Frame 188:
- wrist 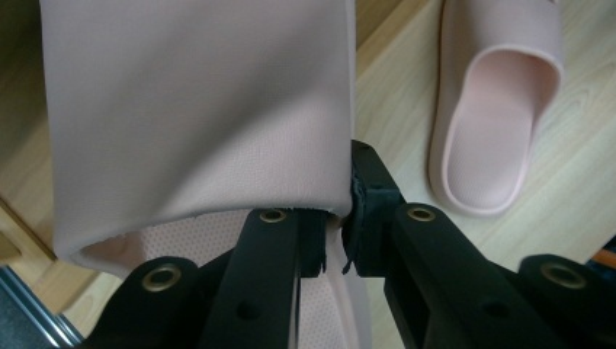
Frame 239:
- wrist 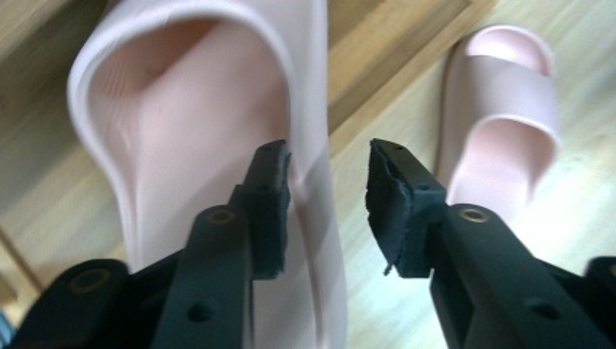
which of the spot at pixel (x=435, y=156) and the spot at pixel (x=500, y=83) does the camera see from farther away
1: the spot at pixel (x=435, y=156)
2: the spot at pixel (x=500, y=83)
1: the spot at pixel (x=435, y=156)
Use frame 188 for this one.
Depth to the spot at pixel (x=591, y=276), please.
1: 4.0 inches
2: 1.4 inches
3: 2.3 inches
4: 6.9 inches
3: 2.3 inches
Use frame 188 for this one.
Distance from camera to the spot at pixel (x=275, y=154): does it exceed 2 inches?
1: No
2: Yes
2: Yes
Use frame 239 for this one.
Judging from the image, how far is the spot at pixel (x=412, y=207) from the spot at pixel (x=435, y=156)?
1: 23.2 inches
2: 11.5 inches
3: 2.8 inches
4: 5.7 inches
2: 11.5 inches
